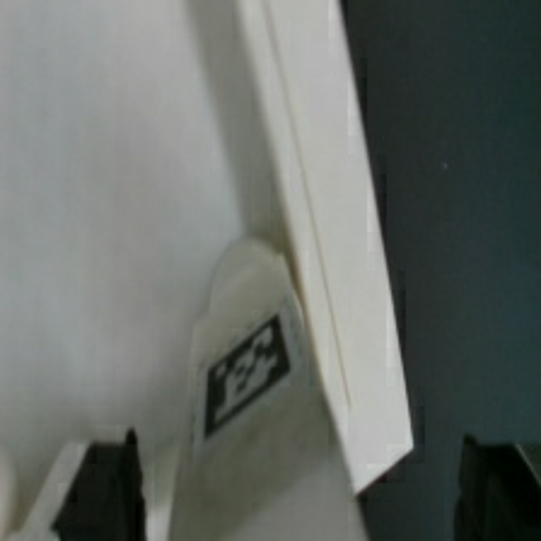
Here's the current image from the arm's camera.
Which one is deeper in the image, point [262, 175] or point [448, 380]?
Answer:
point [448, 380]
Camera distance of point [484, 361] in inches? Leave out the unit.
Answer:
7.1
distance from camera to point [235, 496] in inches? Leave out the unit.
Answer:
2.6
